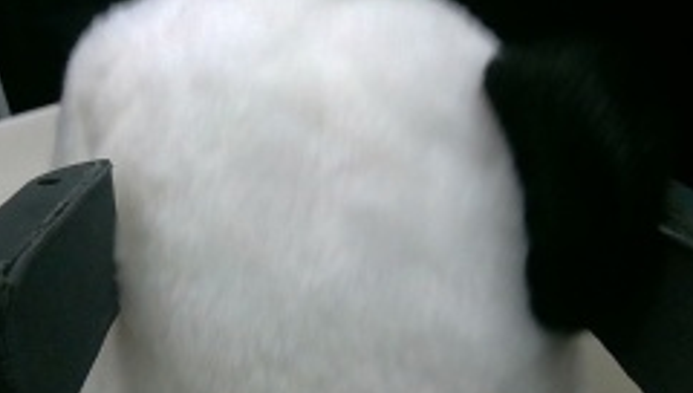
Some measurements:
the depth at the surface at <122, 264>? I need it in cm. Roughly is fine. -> 10 cm.
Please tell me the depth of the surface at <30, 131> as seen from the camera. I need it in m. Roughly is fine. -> 0.26 m.
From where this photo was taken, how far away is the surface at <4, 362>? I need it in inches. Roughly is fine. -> 3 in.
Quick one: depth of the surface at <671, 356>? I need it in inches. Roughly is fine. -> 3 in.
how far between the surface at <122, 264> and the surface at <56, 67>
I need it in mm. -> 2209 mm.
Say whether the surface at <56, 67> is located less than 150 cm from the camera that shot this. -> No.
